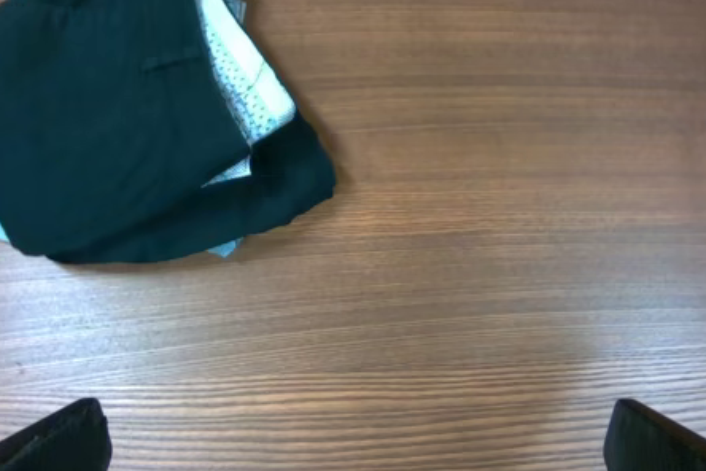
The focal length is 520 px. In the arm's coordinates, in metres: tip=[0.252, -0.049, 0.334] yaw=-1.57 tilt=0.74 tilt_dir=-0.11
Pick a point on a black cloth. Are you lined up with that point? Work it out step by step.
Black cloth: at (65, 105)
Spot straight below the gripper: (317, 398)
Gap right in the picture ≈ -0.185 m
Gap up in the picture ≈ 0.196 m
Picture right, in the arm's axes = (cos(yaw), sin(yaw)) = (cos(-1.57), sin(-1.57)) = (0.001, -1.000)
Picture up, in the arm's axes = (-sin(yaw), cos(yaw)) = (1.000, 0.001)
Move = gap right * picture right + gap up * picture up = -0.185 * (0.001, -1.000) + 0.196 * (1.000, 0.001) = (0.196, 0.185) m
New position = tip + move = (0.252, -0.049) + (0.196, 0.185) = (0.448, 0.136) m
Distance to move = sqrt(0.196^2 + 0.185^2) = 0.270 m
Lined up (within 0.02 m)? 0.270 >= 0.02, so no
